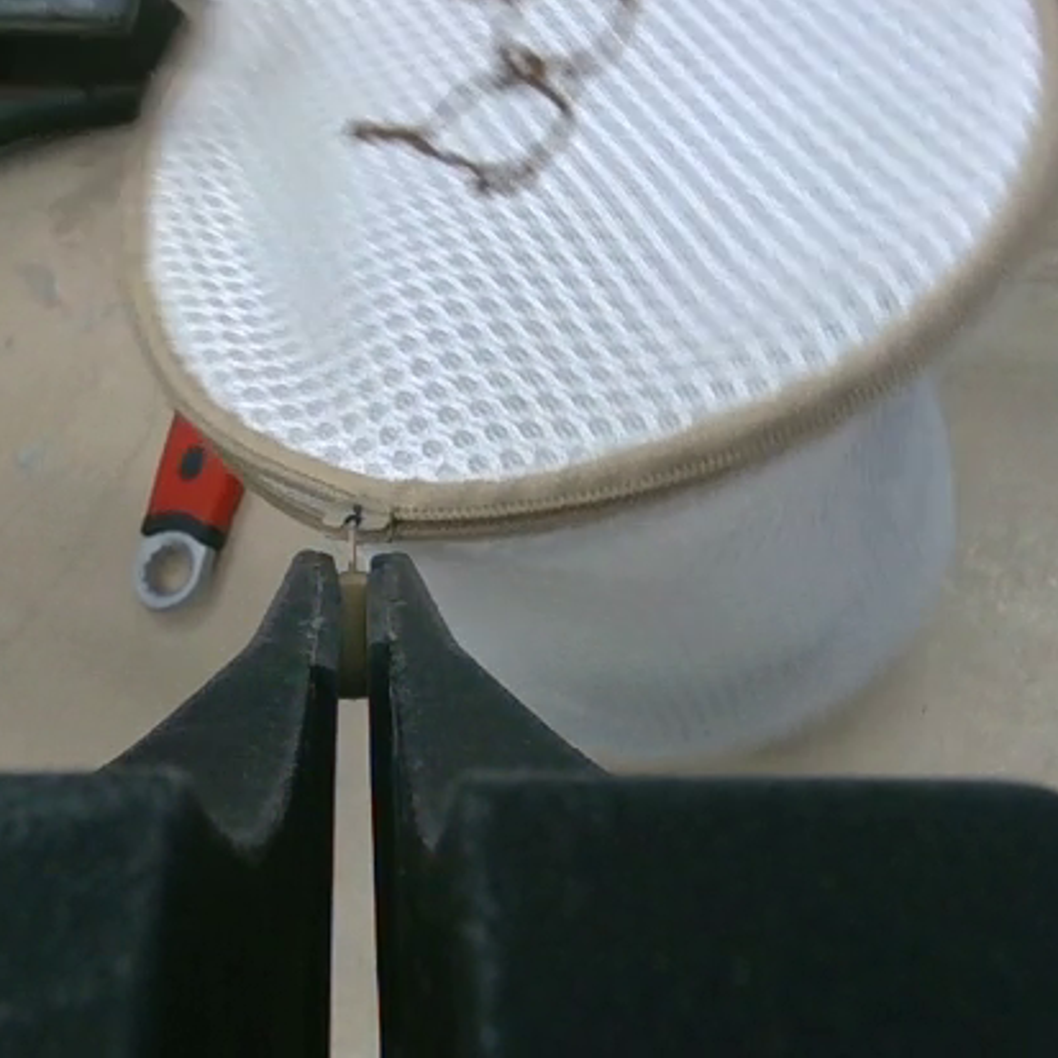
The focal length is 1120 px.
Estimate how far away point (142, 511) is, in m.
0.441
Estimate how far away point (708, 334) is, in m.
0.152
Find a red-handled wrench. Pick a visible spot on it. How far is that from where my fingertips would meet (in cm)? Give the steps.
Where the fingertips would meet: at (354, 575), depth ≈ 15.0 cm
Red-handled wrench: at (190, 493), depth ≈ 41.8 cm
Forward = object depth - fingertip depth = 41.8 - 15.0 = 26.8 cm
Right of the fingertips ≈ -6.4 cm
Down from the fingertips ≈ -0.4 cm
Straight-line distance = √(forward² + right² + down²) = √(26.8² + (-6.4)² + (-0.4)²) = 27.6 cm
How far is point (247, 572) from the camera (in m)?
0.411
